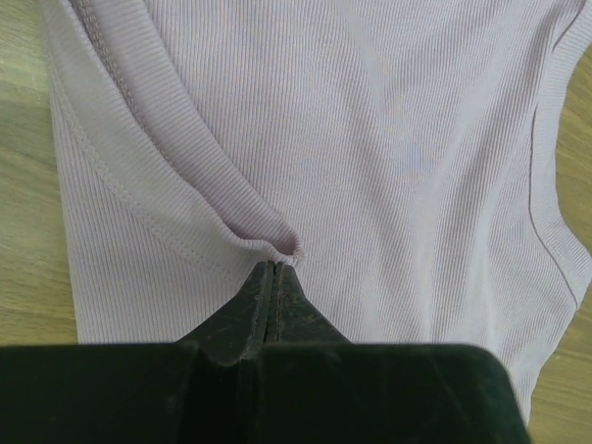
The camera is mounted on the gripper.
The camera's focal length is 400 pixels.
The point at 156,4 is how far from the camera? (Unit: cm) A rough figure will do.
about 14 cm
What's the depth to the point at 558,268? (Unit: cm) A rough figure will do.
about 24 cm
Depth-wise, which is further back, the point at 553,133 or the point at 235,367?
the point at 553,133
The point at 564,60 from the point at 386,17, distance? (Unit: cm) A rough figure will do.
about 10 cm
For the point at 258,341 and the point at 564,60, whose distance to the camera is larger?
the point at 564,60
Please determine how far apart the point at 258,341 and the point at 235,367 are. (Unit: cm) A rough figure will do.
about 3 cm
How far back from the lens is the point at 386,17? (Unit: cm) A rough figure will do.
about 17 cm
